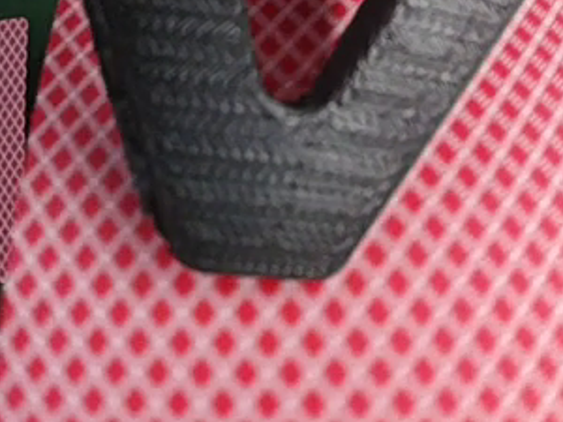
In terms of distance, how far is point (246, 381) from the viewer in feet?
0.174

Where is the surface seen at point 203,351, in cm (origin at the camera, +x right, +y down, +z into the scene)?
(-0.7, 1.2, 5.4)

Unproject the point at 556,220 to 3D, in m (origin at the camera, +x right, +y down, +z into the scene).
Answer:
(0.027, 0.000, 0.058)

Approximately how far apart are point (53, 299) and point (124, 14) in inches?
1.08

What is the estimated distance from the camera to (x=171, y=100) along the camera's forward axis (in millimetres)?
44

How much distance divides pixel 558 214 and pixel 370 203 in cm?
2.0

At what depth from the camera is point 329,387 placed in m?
0.053

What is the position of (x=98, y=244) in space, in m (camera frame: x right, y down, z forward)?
(-0.016, 0.003, 0.055)

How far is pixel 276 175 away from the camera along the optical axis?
0.048 m

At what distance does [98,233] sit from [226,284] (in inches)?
0.49

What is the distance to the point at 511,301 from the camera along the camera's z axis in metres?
0.055

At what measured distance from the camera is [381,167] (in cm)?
5.0

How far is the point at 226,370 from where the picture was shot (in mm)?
54

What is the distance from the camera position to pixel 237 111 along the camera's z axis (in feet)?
0.148

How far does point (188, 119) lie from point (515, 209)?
0.105ft

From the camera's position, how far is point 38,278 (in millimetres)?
55
